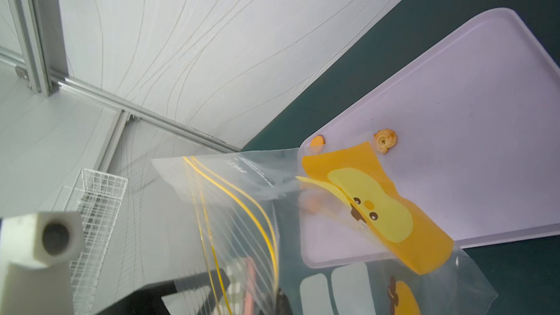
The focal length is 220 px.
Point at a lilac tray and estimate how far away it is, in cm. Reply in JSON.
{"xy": [481, 106], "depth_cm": 27.4}
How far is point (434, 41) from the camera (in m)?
0.35
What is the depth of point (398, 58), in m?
0.39
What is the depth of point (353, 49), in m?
0.50
